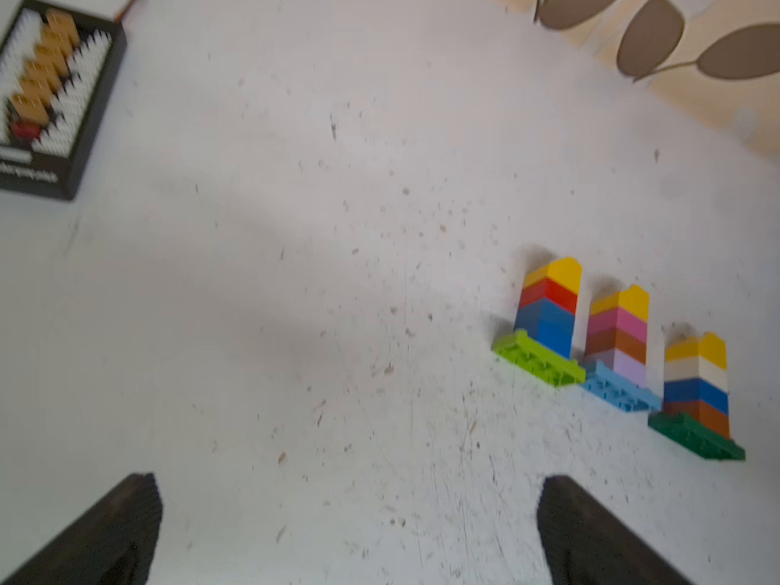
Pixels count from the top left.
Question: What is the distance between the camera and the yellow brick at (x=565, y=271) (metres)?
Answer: About 0.334 metres.

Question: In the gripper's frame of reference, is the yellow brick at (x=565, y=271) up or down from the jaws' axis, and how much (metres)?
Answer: 0.061 metres down.

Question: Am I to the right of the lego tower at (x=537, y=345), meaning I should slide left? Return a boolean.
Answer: False

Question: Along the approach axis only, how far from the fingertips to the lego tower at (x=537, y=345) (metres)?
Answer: About 0.182 metres.

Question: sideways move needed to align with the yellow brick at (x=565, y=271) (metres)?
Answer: 0.184 metres to the right.

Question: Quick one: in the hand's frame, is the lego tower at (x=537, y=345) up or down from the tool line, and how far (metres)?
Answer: 0.093 metres down.

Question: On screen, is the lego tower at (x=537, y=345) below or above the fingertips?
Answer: Above.

